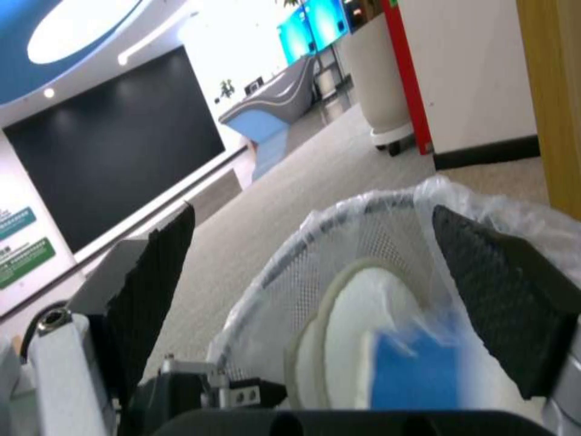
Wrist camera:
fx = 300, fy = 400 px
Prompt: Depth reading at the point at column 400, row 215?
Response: approximately 229 millimetres

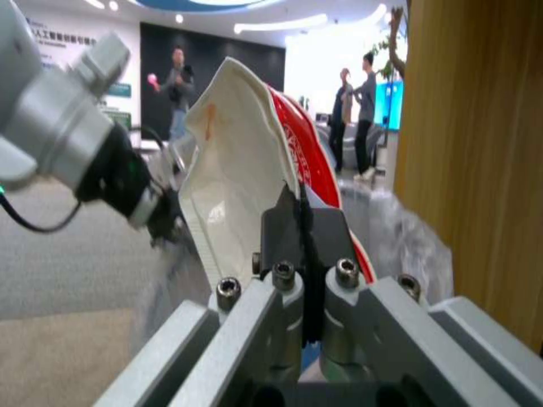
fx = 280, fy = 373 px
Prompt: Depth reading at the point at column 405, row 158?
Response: approximately 443 millimetres

